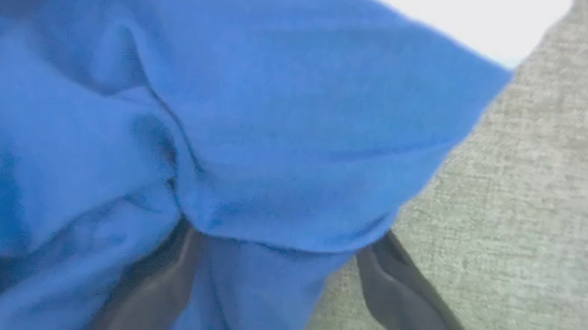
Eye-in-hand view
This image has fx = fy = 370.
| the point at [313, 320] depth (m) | 0.096 |
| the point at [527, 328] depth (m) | 0.095 |
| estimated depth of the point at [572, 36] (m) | 0.094 |
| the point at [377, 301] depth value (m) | 0.085 |
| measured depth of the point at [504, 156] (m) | 0.094 |
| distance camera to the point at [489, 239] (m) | 0.094 |
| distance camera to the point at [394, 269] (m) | 0.082 |
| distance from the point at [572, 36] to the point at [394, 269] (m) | 0.072 |
